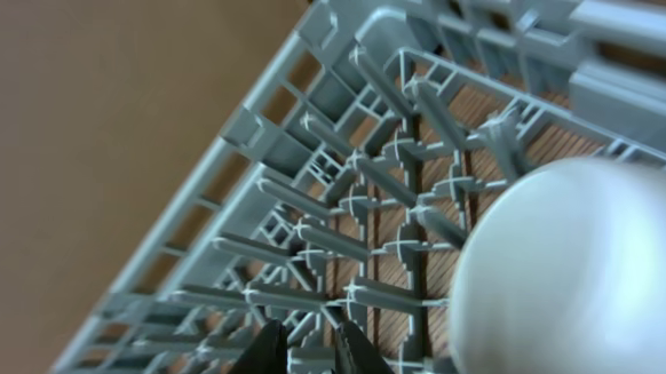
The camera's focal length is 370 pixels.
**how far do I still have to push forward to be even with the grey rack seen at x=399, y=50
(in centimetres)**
26.7 centimeters

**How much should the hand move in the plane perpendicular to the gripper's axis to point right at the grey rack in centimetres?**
right 7.5 centimeters, up 6.0 centimeters

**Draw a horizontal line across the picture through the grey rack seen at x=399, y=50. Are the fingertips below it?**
yes

